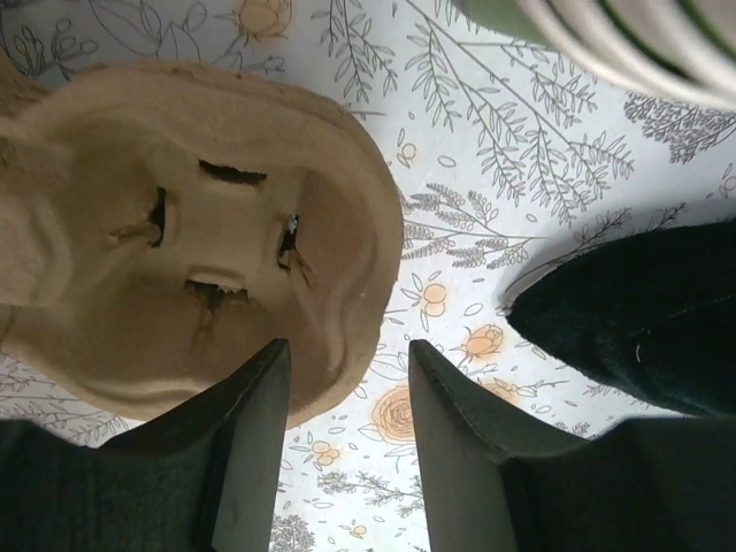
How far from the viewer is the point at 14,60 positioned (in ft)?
0.571

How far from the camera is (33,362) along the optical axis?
5.62 inches

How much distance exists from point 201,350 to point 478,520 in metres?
0.120

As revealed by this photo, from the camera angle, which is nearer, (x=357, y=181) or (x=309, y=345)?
(x=357, y=181)

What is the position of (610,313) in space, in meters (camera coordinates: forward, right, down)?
(0.207, 0.101, 0.016)

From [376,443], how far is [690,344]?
0.156 metres

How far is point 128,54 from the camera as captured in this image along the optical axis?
0.177 meters

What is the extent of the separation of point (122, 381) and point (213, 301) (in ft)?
0.135

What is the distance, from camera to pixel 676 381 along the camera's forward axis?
199 mm

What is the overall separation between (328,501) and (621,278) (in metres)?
0.199

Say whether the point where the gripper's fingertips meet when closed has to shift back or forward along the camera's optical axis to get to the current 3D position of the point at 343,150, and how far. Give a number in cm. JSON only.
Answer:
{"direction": "back", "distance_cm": 2.4}

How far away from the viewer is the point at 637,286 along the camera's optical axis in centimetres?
20.3

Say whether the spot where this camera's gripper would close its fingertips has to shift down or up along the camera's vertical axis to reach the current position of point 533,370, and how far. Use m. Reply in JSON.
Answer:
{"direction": "down", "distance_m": 0.029}

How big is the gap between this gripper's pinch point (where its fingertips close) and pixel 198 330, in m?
0.057

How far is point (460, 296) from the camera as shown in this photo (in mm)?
232

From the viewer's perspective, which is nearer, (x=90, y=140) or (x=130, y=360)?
(x=90, y=140)

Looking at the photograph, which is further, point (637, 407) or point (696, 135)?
point (637, 407)

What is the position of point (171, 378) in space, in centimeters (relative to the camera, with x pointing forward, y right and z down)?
(15.4, -6.2, 3.2)

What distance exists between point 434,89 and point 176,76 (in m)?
0.106

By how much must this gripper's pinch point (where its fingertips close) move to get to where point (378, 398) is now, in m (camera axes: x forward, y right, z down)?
(0.106, 0.010, 0.043)

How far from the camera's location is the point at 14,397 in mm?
234

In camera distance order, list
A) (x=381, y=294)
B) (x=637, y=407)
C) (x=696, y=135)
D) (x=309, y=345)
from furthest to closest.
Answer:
(x=637, y=407), (x=696, y=135), (x=309, y=345), (x=381, y=294)

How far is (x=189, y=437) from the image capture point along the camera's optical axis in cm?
7.4

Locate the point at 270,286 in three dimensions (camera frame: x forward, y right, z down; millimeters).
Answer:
(185, -36, 4)

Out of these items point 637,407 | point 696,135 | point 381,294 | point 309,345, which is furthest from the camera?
point 637,407

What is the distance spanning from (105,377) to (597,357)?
19.5cm

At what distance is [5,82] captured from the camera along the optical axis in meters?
0.132
